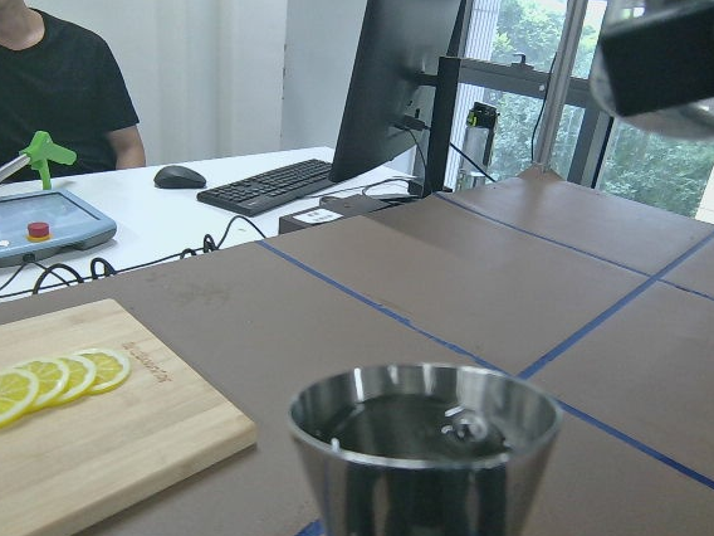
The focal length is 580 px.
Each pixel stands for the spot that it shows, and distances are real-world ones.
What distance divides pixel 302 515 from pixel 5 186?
1.00m

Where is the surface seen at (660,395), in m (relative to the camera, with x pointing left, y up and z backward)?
(-0.290, -0.122, -0.550)

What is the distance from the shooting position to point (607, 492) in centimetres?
42.4

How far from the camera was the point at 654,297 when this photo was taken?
0.76 metres

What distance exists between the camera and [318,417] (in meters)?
0.13

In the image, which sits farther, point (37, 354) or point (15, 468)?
point (37, 354)

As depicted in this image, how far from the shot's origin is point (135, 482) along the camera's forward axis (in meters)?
0.37

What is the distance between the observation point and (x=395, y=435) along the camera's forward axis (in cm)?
13.8

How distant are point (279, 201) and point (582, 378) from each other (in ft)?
2.65

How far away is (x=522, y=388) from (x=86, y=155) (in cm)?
158.6

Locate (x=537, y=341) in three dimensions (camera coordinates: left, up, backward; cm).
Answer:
(-19.3, -7.9, -62.0)

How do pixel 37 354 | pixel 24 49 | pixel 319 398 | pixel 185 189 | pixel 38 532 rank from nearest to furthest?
pixel 319 398 → pixel 38 532 → pixel 37 354 → pixel 185 189 → pixel 24 49

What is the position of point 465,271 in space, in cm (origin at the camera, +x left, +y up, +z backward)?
(-14.4, -0.4, -77.3)

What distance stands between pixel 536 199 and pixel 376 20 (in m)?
0.48

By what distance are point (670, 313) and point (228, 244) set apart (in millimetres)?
694

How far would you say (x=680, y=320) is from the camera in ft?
2.32

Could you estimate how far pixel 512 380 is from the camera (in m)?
0.13

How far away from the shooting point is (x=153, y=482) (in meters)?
0.38

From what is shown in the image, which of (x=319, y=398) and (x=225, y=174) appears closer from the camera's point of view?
(x=319, y=398)

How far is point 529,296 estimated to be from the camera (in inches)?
28.56

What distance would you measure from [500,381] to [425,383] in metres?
0.02

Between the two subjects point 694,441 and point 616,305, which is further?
point 616,305

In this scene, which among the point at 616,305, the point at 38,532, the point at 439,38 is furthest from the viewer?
the point at 439,38
